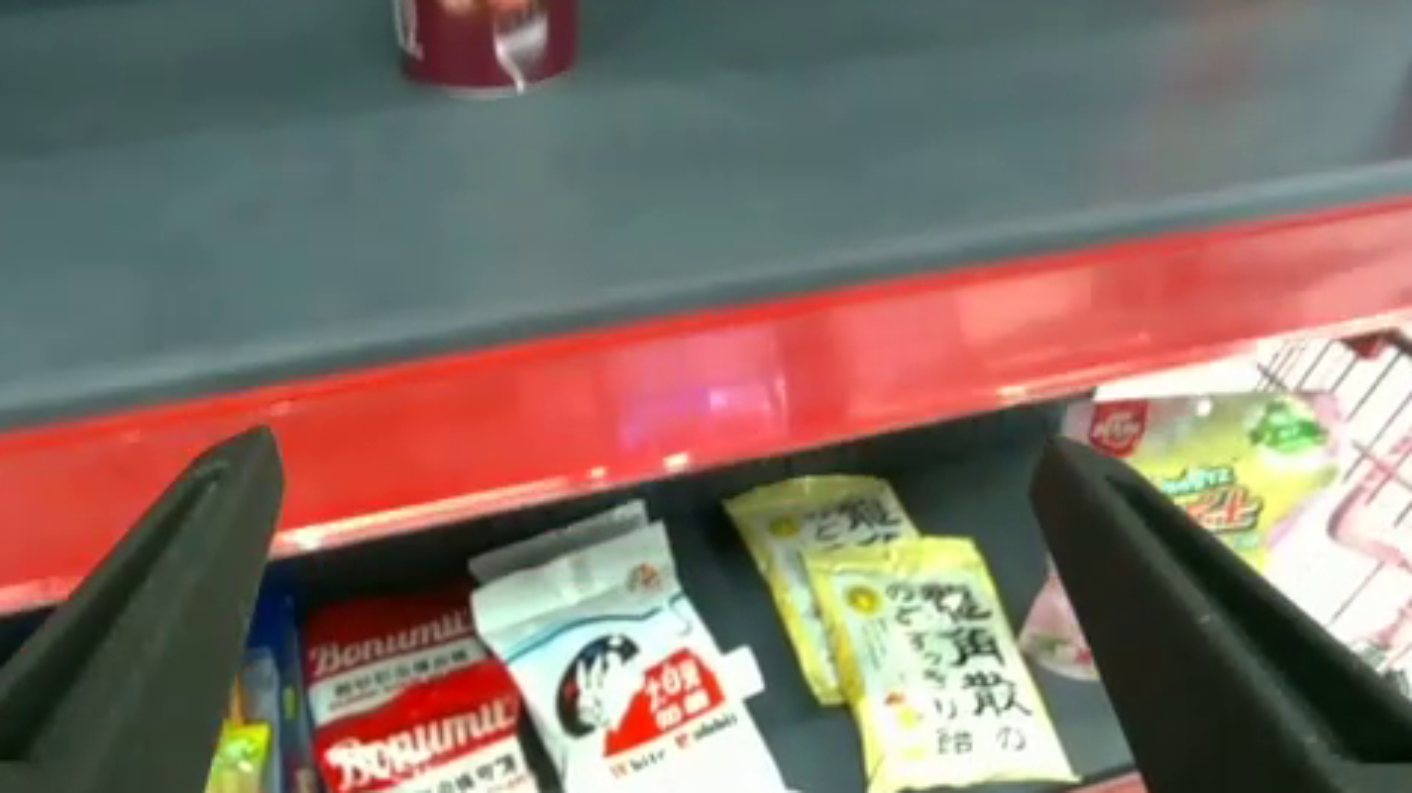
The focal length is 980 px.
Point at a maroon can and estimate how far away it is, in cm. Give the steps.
Pixel: (483, 7)
Opposite edges: (396, 26), (575, 26)
Apparent span = 575 − 396 = 179 px
Actual span ≈ 6.3 cm
Distance from the camera = focal length × actual span / apparent span = 980 × 6.3 / 179 = 34.5 cm
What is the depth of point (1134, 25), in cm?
39.7
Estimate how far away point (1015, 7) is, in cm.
41.4
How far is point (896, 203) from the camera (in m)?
0.283
